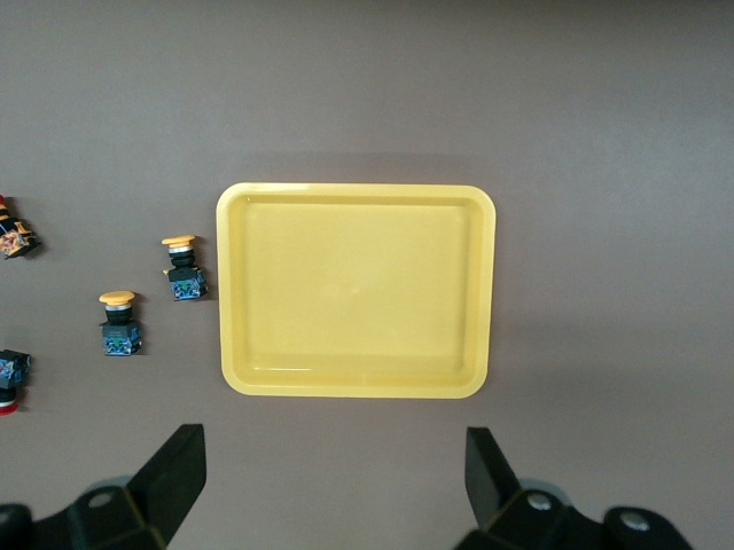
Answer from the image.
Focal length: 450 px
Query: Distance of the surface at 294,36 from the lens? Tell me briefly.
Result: Estimated at 0.528 m.
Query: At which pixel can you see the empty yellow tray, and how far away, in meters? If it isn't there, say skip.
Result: 356,287, 0.570 m
